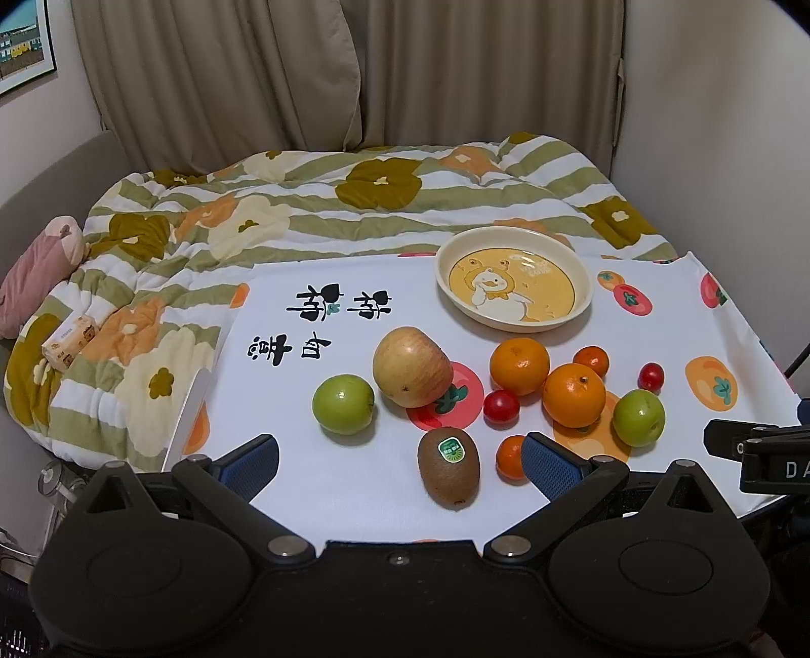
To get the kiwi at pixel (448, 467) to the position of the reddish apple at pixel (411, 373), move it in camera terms 3 centimetres to the left, 7 centimetres up and 4 centimetres forward.
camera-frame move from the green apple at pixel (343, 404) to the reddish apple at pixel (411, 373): 6 centimetres to the right, 3 centimetres up and 0 centimetres back
